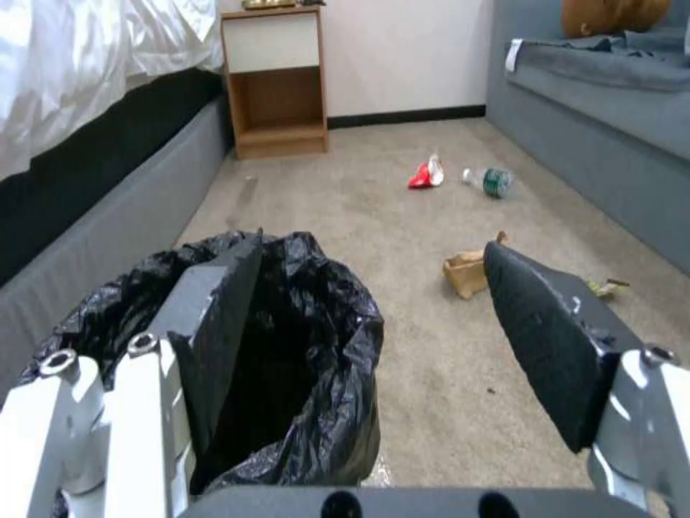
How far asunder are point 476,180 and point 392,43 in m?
0.828

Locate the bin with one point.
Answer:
(309, 346)

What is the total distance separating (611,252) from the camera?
865 mm

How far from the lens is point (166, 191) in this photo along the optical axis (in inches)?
38.02

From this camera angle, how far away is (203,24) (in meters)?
1.097

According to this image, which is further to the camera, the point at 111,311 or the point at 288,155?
the point at 288,155

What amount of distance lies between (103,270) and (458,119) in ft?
5.453

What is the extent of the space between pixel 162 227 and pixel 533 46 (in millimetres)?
1345

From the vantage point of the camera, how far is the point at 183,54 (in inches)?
42.00

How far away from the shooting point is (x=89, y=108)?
25.47 inches

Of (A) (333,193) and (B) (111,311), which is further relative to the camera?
(A) (333,193)

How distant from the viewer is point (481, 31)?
170.0 cm

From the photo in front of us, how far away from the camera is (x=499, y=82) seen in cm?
162.1

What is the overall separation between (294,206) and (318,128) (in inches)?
20.60

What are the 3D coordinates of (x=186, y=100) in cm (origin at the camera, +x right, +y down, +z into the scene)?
(-54.6, -41.1, 121.3)

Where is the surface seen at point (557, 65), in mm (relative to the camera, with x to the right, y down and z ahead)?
(700, -474, 1140)

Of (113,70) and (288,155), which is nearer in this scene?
(113,70)

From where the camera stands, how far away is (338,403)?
0.247 m
